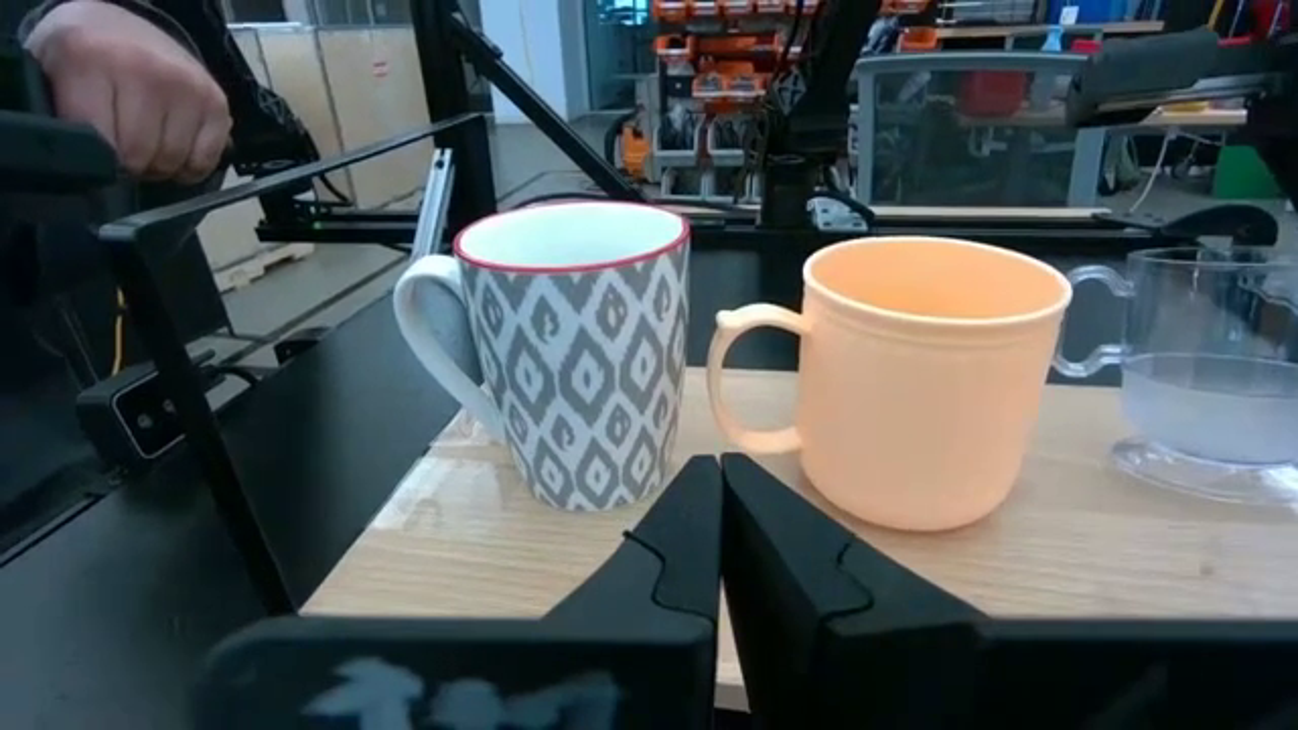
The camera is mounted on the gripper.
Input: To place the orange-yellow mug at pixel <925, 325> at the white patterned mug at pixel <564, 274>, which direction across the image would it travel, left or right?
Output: left
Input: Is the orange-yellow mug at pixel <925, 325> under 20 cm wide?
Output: Yes.
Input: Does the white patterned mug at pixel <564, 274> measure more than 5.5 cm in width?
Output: Yes.
